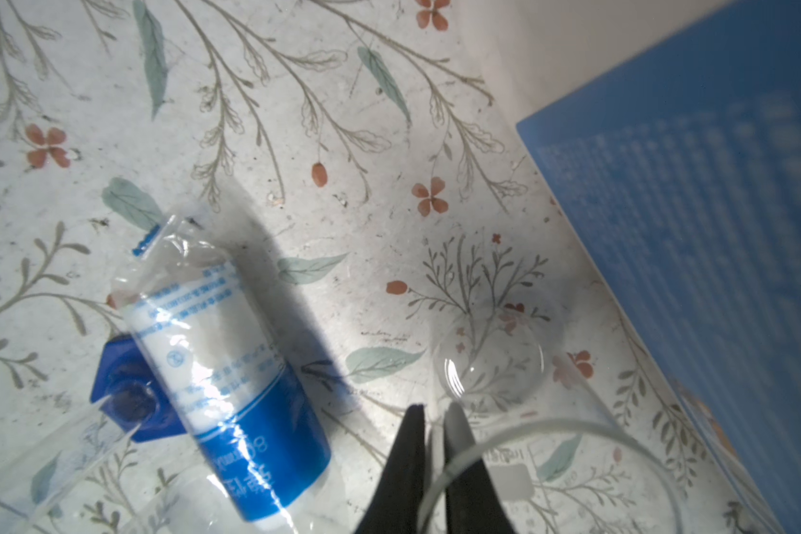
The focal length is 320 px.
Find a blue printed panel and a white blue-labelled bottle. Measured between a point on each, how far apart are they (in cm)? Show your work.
Blue printed panel: pixel (739, 209), depth: about 4.3 cm
White blue-labelled bottle: pixel (218, 358), depth: about 9.9 cm
Offset across the image: about 11.3 cm
Depth offset = 9.9 - 4.3 = 5.6 cm
Distance = sqrt(offset across the image^2 + depth offset^2) = sqrt(11.3^2 + 5.6^2) = 12.6 cm
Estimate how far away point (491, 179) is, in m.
0.126
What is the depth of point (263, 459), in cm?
10.2
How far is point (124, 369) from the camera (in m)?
0.116
